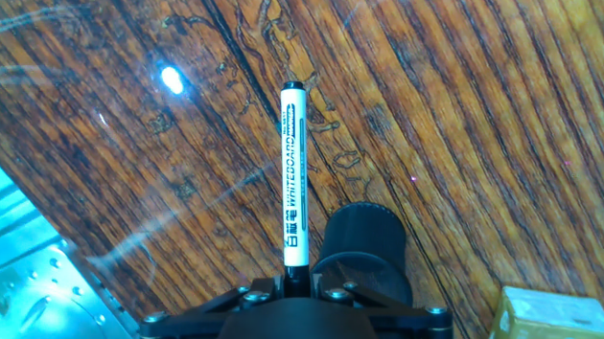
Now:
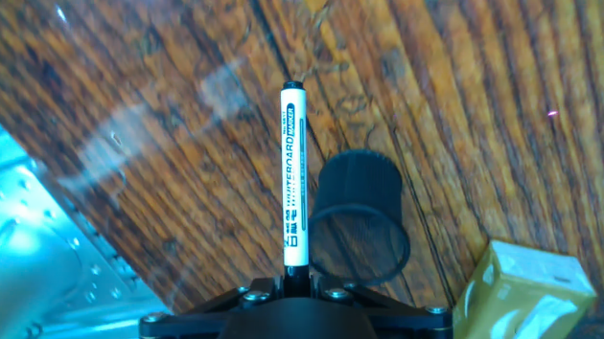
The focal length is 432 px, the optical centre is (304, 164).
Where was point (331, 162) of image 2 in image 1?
[334, 216]
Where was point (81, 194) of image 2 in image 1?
[107, 270]
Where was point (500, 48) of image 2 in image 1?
[475, 96]
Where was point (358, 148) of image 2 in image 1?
[358, 201]
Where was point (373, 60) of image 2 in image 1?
[361, 118]
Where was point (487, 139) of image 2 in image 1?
[480, 182]
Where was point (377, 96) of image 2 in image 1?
[369, 150]
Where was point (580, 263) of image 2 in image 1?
[601, 305]
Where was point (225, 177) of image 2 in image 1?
[237, 241]
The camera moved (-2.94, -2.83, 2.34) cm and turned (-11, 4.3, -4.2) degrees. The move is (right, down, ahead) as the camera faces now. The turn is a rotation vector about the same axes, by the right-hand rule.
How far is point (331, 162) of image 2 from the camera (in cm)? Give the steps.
Match in image 1: (334, 216)
Lens distortion: small
With the camera's turn undone = (334, 216) rotated by (11, -4.3, 4.2) degrees = (301, 134)
Disparity in x = 301 - 331 = -30 px
Pixels from centre = 301 - 304 = -3 px
Depth = (focal length * move right - pixels from centre * move ahead) / disparity = (432 * (-2.94) - (-3) * 2.34) / (-30) = (-1270.08 - (-7.02)) / (-30) = -1263.06 / (-30) = 42.1 cm
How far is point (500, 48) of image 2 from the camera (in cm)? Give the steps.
Match in image 1: (475, 96)
Lens distortion: small
With the camera's turn undone = (475, 96) rotated by (11, -4.3, 4.2) degrees = (453, 23)
Disparity in x = 453 - 500 = -47 px
Pixels from centre = 453 - 304 = 149 px
Depth = (focal length * move right - pixels from centre * move ahead) / disparity = (432 * (-2.94) - 149 * 2.34) / (-47) = (-1270.08 - 348.66) / (-47) = -1618.74 / (-47) = 34.4 cm
